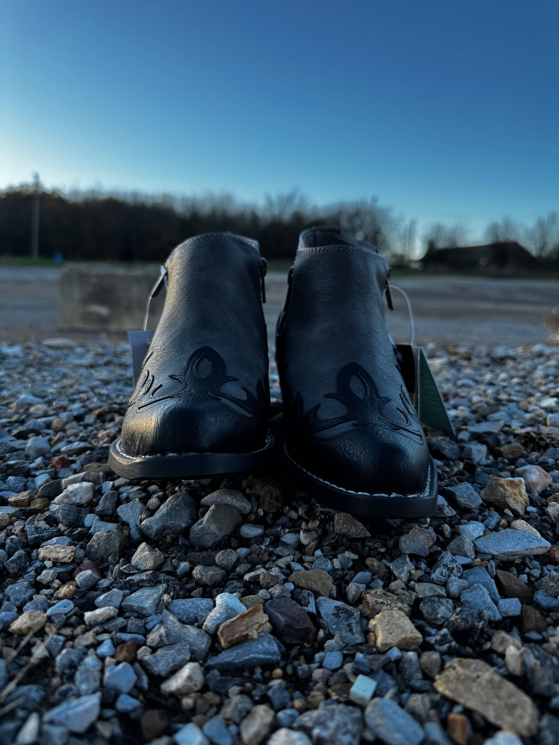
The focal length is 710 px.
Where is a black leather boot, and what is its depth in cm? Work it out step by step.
Location: (347, 387)
Edges: (314, 228), (374, 516)
Size in the image = √((374 - 314)² + (516 - 228)²) = 294 px
Real size ≈ 14.2 cm
Distance from the camera = focal length · real size / size in the image = 710 · 14.2 / 294 = 34.3 cm
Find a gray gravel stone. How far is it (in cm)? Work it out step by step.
Location: (512, 544)
Edges: (474, 544), (550, 544)
Size in the image = 550 - 474 = 76 px
Real size ≈ 3.3 cm
Distance from the camera = focal length · real size / size in the image = 710 · 3.3 / 76 = 30.8 cm
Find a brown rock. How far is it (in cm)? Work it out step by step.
Location: (479, 699)
Edges: (444, 668), (538, 725)
Size in the image = √((538 - 444)² + (725 - 668)²) = 110 px
Real size ≈ 3.6 cm
Distance from the camera = focal length · real size / size in the image = 710 · 3.6 / 110 = 23.2 cm
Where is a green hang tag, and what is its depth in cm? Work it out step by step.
Location: (423, 389)
Edges: (403, 344), (450, 437)
Size in the image = √((450 - 403)² + (437 - 344)²) = 104 px
Real size ≈ 6.3 cm
Distance from the camera = focal length · real size / size in the image = 710 · 6.3 / 104 = 43.0 cm
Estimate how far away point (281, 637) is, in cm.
26.8
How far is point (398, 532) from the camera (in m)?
0.320
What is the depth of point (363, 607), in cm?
28.0
